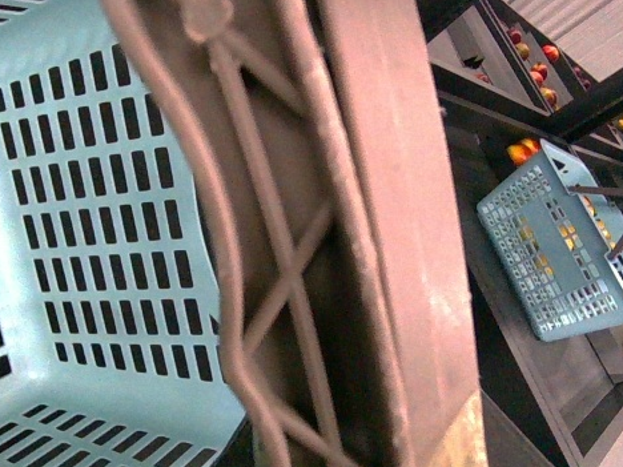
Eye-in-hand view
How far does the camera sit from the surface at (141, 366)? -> 29.6 cm
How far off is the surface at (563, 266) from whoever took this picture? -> 97.6 cm
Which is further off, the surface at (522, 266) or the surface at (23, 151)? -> the surface at (522, 266)
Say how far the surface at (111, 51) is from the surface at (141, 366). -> 16.9 cm
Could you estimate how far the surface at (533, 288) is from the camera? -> 102.0 cm
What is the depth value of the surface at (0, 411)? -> 30.4 cm
